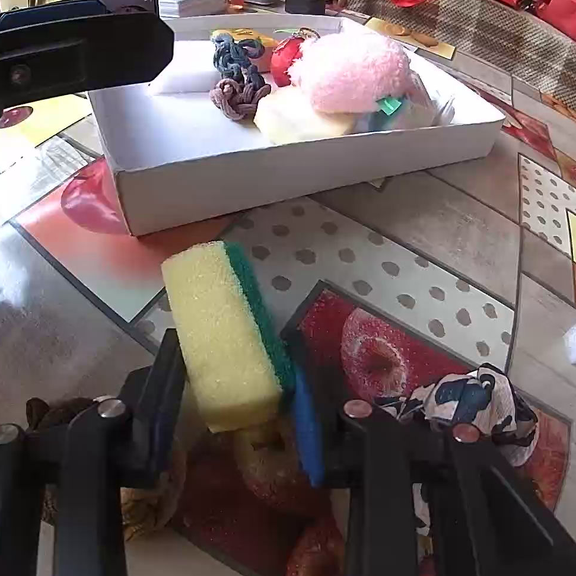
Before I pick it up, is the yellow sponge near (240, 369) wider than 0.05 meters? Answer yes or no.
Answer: no
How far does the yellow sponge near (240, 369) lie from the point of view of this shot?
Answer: 0.100 meters
